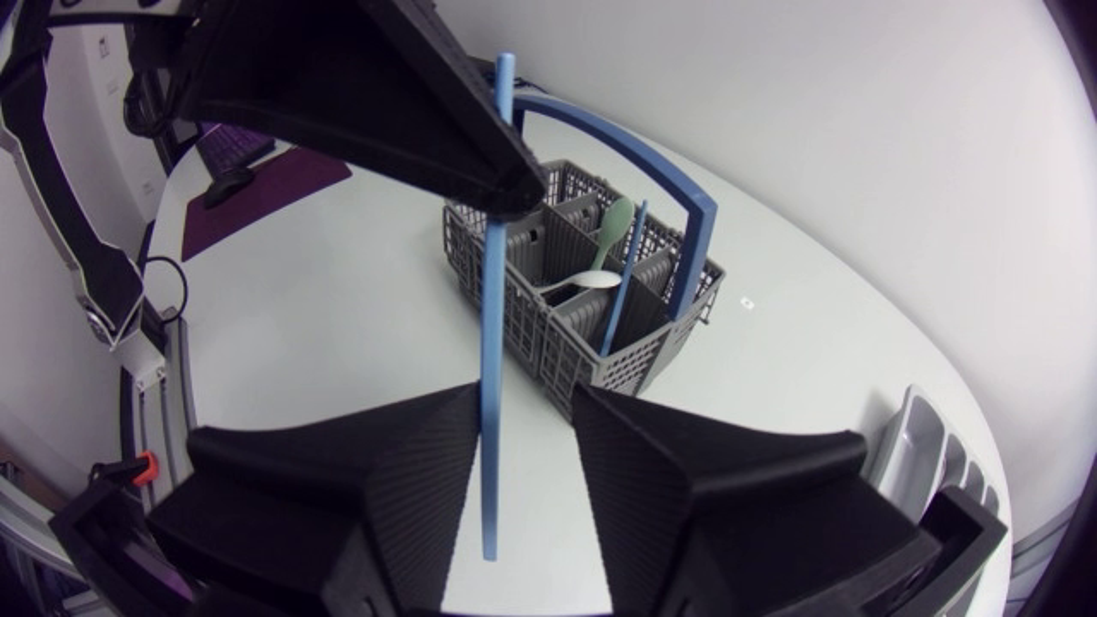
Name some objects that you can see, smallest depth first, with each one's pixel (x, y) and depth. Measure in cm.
- gray cutlery basket: [557, 335], 25.3 cm
- green spoon: [616, 221], 27.6 cm
- white spoon: [595, 278], 29.3 cm
- black computer mouse: [228, 184], 56.0 cm
- purple mat: [297, 173], 62.0 cm
- black keyboard: [223, 148], 69.5 cm

